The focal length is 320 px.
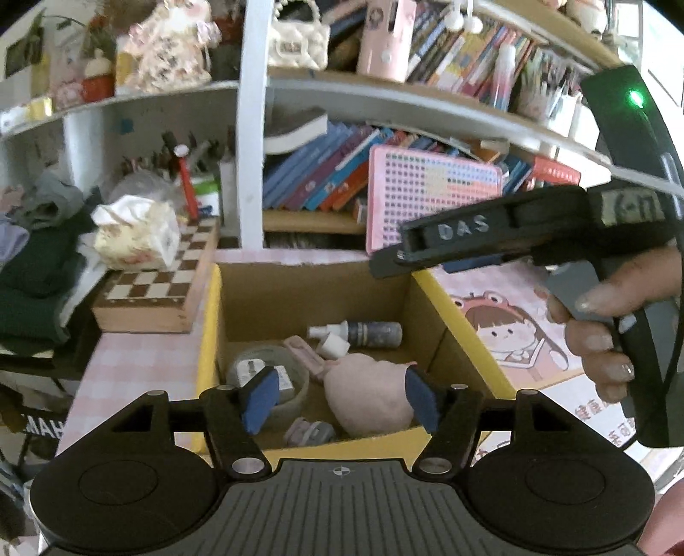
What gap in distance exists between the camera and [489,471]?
55 mm

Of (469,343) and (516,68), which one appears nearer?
(469,343)

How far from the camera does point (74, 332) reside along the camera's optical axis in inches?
12.66

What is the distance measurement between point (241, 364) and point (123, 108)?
0.788 metres

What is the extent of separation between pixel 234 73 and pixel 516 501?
62.6cm

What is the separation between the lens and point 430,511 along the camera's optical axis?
0.152 ft

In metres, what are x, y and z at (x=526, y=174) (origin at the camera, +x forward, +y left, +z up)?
(0.674, -0.466, 0.307)

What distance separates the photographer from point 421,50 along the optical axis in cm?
47.9

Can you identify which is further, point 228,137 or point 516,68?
point 228,137

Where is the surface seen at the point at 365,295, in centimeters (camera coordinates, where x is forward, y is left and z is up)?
(38.8, -2.7, 0.0)

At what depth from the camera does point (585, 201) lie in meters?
0.093

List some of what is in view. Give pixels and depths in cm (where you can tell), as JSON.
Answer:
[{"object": "pink flat case", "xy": [306, 356]}, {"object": "white cube", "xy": [334, 345], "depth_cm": 36.4}, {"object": "dark spray bottle", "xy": [368, 334], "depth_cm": 39.0}, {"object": "chessboard box", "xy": [158, 291], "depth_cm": 37.4}, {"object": "round clear tub", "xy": [291, 372]}, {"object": "pink plush", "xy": [370, 400], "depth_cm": 26.3}]

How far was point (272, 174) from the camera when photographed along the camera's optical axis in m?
0.596

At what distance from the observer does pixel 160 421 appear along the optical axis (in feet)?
0.233

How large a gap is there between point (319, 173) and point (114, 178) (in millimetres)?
525

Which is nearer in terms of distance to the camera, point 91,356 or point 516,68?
point 91,356

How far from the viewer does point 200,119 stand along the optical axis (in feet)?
2.147

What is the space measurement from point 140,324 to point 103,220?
0.542 feet
